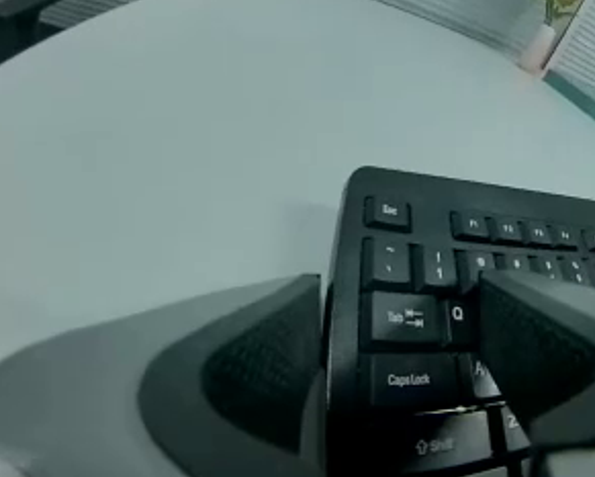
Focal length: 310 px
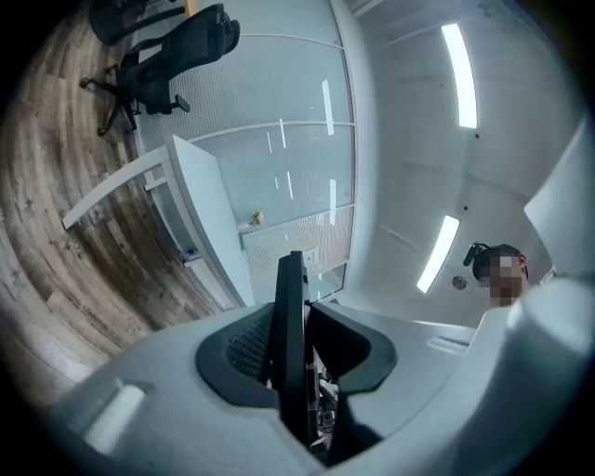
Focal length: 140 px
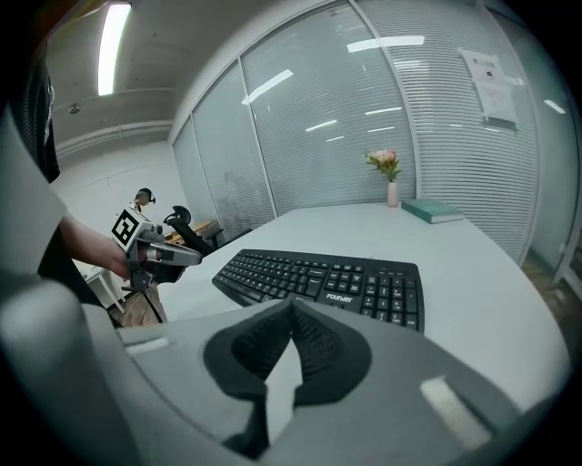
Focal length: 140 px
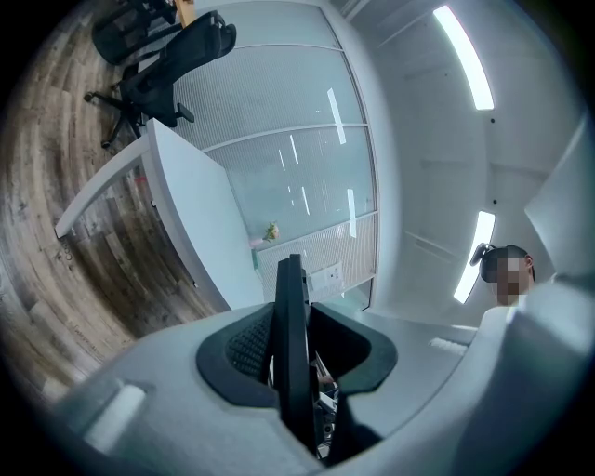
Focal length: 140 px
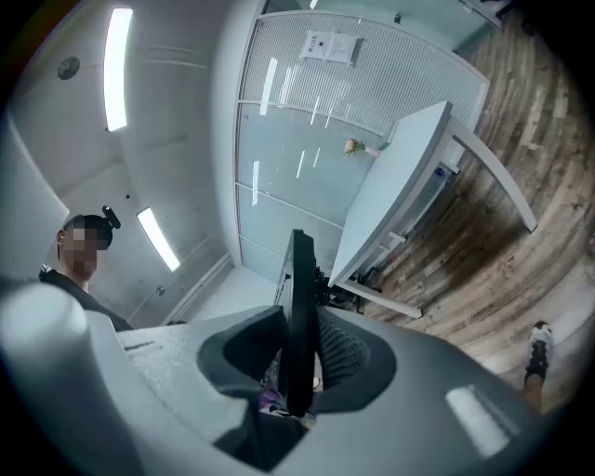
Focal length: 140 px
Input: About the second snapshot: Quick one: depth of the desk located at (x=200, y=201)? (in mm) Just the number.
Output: 491
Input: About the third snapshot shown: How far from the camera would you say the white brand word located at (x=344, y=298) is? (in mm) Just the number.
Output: 187
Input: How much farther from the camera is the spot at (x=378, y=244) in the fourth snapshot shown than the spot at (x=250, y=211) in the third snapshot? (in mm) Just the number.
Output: 511
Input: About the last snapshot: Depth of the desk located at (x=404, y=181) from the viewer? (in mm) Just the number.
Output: 395
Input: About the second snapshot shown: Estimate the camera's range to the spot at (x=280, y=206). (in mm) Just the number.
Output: 1610
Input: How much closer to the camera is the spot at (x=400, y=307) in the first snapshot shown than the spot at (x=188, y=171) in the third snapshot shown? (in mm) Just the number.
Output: 1786
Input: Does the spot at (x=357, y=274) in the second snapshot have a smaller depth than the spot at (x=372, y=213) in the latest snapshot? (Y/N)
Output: N.
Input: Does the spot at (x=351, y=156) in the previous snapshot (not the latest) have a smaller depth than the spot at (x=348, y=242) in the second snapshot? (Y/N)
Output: Y.
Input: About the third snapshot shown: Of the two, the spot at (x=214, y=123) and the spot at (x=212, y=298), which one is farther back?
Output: spot at (x=214, y=123)
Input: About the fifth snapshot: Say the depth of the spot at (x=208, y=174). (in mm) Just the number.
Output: 2070
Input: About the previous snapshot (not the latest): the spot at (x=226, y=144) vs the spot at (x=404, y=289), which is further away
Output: spot at (x=404, y=289)
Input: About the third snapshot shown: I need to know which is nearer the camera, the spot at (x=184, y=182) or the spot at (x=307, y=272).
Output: spot at (x=307, y=272)
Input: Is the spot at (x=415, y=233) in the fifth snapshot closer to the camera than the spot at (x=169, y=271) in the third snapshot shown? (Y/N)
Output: N.
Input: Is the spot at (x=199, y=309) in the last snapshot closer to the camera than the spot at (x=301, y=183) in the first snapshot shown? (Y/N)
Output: N.
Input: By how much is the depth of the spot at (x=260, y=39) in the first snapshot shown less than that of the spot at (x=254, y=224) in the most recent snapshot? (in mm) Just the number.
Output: 2033
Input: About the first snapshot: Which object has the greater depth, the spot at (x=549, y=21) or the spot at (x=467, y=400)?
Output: spot at (x=549, y=21)
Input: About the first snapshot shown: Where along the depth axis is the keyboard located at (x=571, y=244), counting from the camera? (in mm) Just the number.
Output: 98
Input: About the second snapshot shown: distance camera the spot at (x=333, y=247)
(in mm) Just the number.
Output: 2291
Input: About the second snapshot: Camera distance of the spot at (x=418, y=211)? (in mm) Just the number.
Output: 1925
